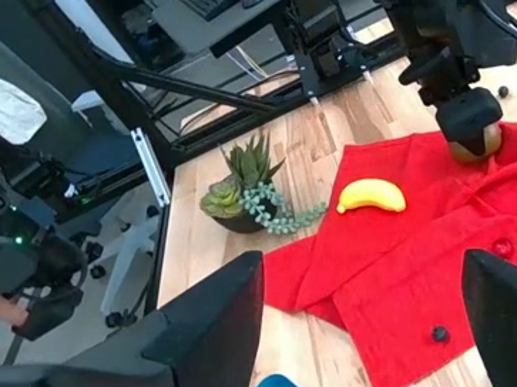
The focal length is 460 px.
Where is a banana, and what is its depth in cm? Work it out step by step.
Pixel: (368, 191)
Endpoints: (340, 196), (401, 194)
Size in the image = √((401 - 340)² + (196 - 194)²) = 61 px
Physical size ≈ 8.2 cm
Depth = focal length × physical size / size in the image = 460 × 8.2 / 61 = 61.8 cm
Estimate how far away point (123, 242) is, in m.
2.082
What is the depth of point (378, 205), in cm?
58.8
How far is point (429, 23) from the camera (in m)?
0.461
